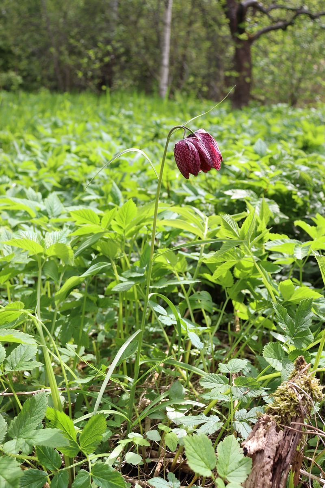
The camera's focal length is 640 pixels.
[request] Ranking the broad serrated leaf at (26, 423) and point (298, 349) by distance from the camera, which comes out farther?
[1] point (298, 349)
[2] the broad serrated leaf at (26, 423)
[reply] 1
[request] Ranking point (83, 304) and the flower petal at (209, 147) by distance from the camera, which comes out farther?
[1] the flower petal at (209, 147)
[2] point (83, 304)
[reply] 2
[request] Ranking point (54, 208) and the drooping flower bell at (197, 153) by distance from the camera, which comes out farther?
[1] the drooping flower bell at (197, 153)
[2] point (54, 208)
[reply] 2
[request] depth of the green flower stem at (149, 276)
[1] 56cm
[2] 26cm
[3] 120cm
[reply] 1
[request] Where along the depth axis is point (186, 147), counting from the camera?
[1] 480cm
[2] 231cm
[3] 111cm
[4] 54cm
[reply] 4
